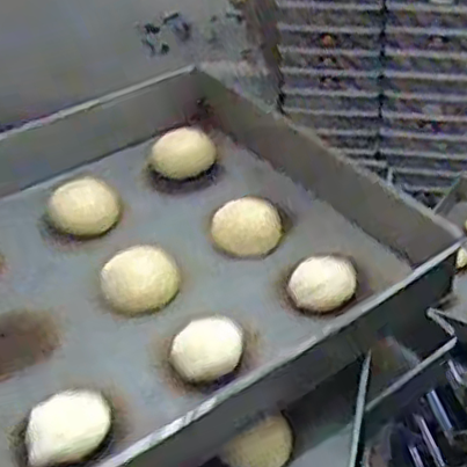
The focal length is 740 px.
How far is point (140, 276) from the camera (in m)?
0.63
